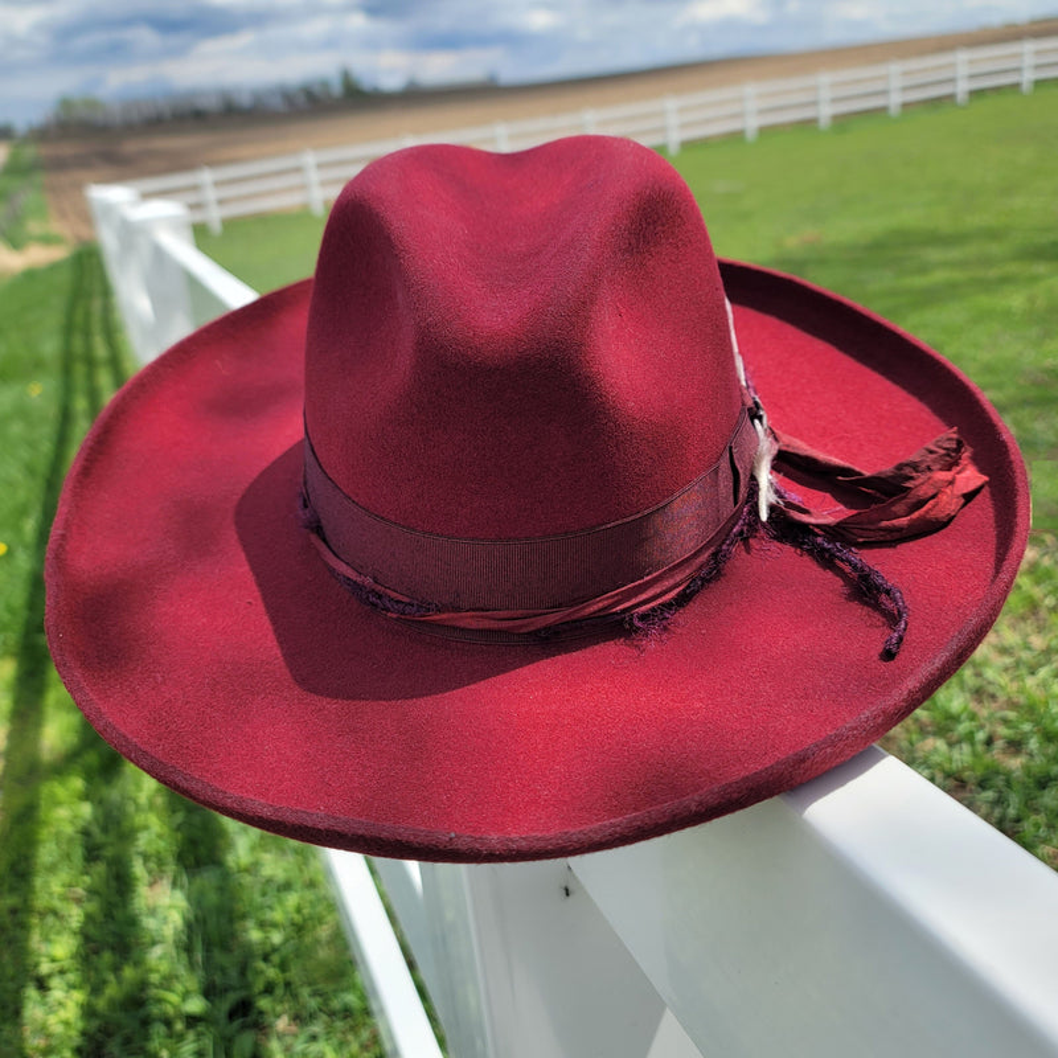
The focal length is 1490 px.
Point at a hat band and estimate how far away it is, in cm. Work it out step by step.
Location: (527, 558)
Endpoints: (328, 562), (733, 515)
Span in the image = √((733 - 328)² + (562 - 515)²) = 408 px
Physical span ≈ 15.3 cm
Distance = focal length × physical span / span in the image = 1490 × 15.3 / 408 = 55.9 cm
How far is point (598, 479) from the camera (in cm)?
54.2
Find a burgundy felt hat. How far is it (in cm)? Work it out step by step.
Location: (523, 521)
Endpoints: (46, 574), (1018, 468)
Span in the image = √((1018 - 46)² + (574 - 468)²) = 978 px
Physical span ≈ 36.9 cm
Distance = focal length × physical span / span in the image = 1490 × 36.9 / 978 = 56.2 cm
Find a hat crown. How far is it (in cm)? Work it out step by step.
Location: (516, 339)
Endpoints: (306, 363), (726, 319)
Span in the image = √((726 - 306)² + (363 - 319)²) = 422 px
Physical span ≈ 15.8 cm
Distance = focal length × physical span / span in the image = 1490 × 15.8 / 422 = 55.8 cm
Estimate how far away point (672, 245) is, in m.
0.569
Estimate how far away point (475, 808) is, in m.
0.502
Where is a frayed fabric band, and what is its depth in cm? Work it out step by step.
Location: (623, 553)
Endpoints: (343, 585), (983, 484)
Span in the image = √((983 - 343)² + (585 - 484)²) = 648 px
Physical span ≈ 24.7 cm
Distance = focal length × physical span / span in the image = 1490 × 24.7 / 648 = 56.8 cm
